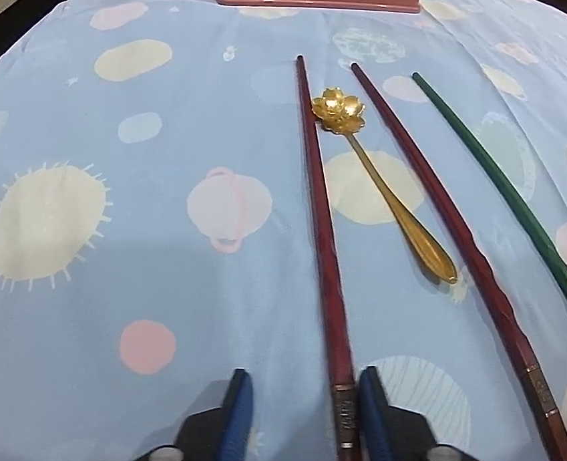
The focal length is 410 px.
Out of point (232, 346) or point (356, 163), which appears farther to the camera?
point (356, 163)

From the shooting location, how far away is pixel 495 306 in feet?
0.45

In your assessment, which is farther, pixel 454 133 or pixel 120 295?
pixel 454 133

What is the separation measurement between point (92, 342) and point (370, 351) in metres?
0.09

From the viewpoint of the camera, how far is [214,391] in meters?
0.12

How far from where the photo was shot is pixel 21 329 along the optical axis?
12.4 cm

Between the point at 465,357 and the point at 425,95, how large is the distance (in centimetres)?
16.1

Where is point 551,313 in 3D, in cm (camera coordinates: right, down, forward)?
(10.9, 3.1, 13.9)

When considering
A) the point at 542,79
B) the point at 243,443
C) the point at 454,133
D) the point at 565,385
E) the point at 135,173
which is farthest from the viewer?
the point at 542,79

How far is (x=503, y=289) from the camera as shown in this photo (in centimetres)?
14.4

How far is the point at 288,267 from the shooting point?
147 mm

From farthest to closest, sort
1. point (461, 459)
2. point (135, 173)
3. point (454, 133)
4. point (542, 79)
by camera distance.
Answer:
point (542, 79) > point (454, 133) > point (135, 173) > point (461, 459)

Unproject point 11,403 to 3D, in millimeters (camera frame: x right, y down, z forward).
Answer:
(-93, 55, 107)

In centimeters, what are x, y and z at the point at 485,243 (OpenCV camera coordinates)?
(8.5, 0.4, 15.8)

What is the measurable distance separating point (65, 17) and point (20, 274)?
27.7cm

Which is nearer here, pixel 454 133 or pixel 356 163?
pixel 356 163

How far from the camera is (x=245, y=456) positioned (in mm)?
95

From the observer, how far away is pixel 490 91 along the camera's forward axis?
0.24 meters

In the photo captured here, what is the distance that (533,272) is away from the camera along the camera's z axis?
150 millimetres

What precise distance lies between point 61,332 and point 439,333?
0.13 metres

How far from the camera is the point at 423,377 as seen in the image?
4.82 inches

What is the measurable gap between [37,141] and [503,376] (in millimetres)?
241

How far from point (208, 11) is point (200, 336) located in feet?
0.86
